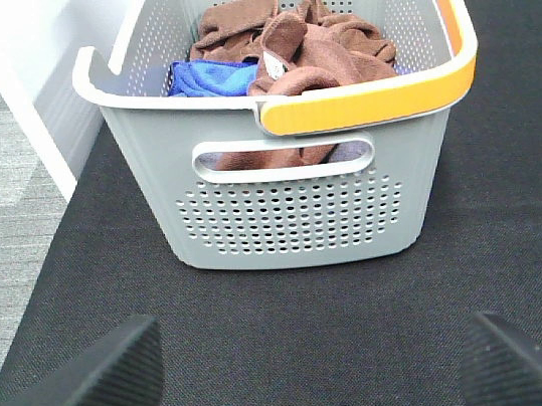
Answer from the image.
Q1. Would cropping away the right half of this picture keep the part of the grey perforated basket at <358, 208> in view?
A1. no

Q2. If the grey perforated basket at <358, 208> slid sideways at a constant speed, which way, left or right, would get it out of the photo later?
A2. left

